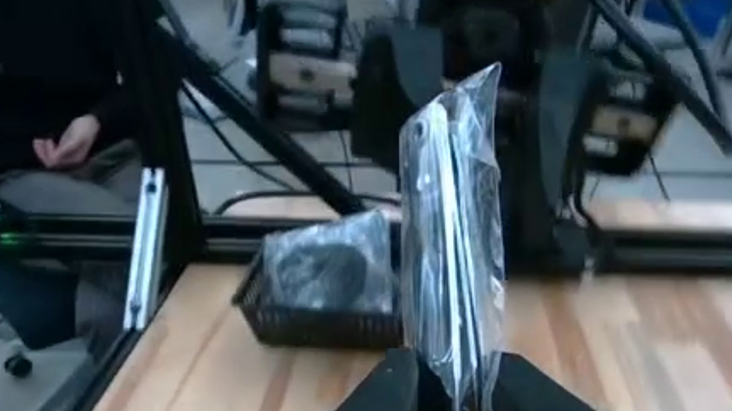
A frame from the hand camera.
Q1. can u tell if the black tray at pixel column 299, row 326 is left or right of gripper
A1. left

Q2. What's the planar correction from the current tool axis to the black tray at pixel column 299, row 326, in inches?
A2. left 3.7 inches, down 5.6 inches

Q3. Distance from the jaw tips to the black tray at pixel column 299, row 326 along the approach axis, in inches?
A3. 12.3 inches

